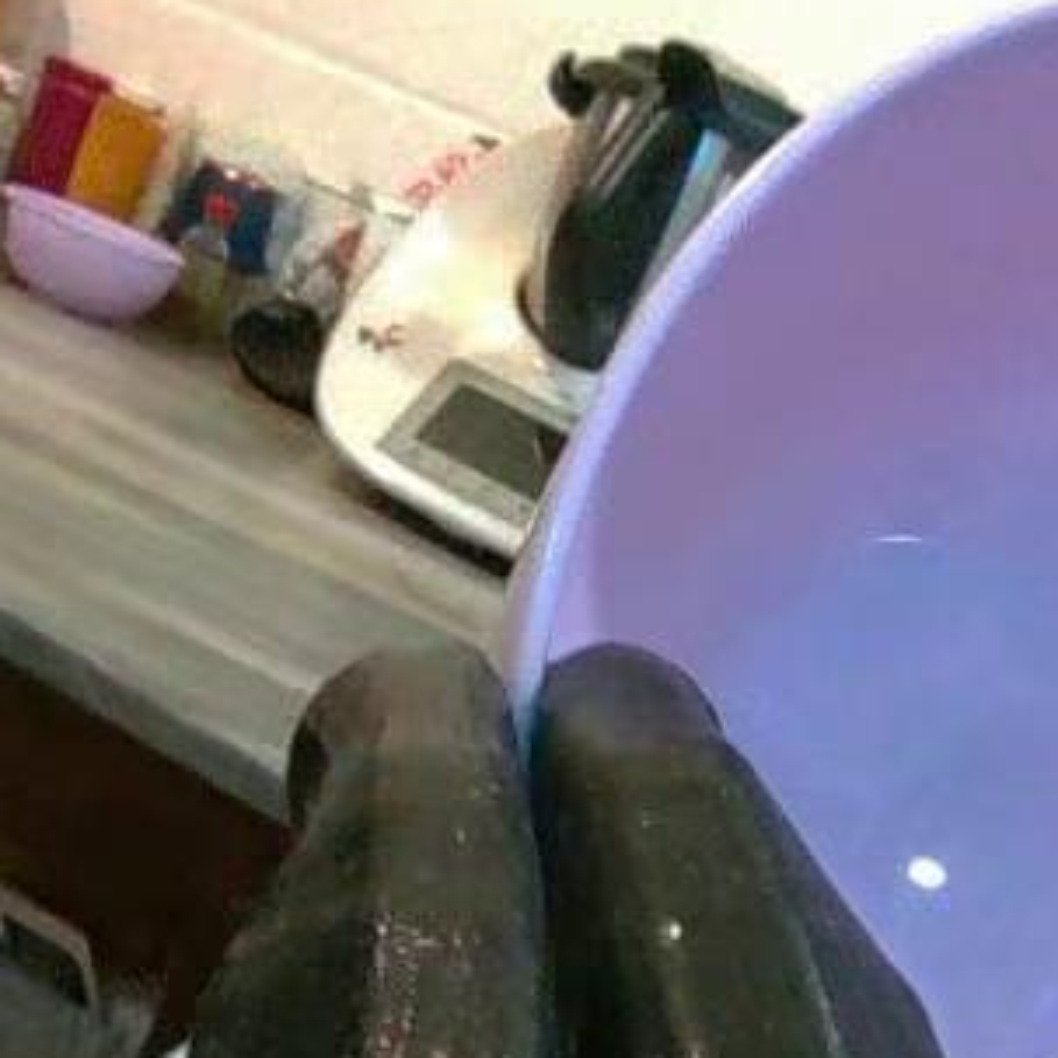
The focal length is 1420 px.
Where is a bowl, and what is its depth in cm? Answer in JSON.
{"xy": [92, 267], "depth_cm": 98.9}
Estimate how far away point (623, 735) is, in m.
0.082
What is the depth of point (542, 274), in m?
0.831
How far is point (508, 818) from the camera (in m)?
0.073
